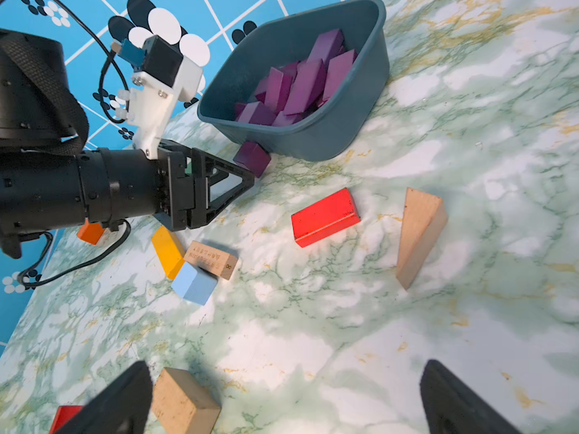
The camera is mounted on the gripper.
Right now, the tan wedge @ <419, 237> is 5 inches from the gripper tips.
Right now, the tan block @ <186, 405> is 7 inches from the gripper tips.
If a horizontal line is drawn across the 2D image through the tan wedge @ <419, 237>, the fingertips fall below it.
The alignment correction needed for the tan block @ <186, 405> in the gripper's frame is 3 inches left and 5 inches down.
